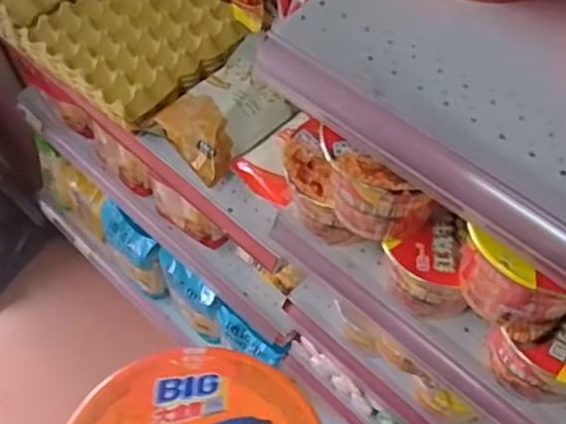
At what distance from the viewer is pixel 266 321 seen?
1.11 metres

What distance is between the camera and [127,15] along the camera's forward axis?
40.73 inches

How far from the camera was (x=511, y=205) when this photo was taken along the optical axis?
443 mm

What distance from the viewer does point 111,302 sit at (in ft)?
5.07

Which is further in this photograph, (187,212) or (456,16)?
(187,212)

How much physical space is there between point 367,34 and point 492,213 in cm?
18.4

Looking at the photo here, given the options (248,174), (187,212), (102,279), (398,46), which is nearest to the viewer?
(398,46)

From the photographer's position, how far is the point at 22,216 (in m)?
1.58

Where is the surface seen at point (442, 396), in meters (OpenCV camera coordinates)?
(0.200, 0.237, 0.756)

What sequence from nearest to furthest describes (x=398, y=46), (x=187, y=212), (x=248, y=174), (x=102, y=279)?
(x=398, y=46), (x=248, y=174), (x=187, y=212), (x=102, y=279)

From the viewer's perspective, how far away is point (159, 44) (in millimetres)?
999

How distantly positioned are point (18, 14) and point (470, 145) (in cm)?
85.9

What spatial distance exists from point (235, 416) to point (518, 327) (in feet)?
0.99

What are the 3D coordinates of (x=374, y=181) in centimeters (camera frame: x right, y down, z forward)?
(7.7, -2.4, 52.3)

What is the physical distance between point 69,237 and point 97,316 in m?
0.22

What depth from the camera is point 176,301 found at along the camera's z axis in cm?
134.0

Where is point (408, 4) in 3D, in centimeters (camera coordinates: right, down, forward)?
(10.4, -17.3, 53.6)

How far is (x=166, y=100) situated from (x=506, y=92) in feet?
1.97

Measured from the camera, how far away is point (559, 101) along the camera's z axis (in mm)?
471

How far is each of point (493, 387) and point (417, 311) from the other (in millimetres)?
115

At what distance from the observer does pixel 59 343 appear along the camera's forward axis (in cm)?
154.4

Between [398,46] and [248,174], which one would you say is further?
[248,174]
